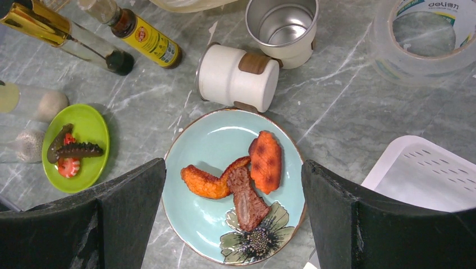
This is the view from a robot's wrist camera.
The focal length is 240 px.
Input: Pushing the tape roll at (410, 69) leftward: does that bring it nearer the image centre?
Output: yes
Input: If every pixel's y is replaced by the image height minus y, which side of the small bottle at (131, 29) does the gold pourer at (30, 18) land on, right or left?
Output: left
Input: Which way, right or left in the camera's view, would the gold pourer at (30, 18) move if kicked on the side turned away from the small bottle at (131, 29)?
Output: right
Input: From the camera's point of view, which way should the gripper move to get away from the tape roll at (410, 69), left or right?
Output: left
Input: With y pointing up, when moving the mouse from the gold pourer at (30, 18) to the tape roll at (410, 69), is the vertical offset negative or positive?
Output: negative
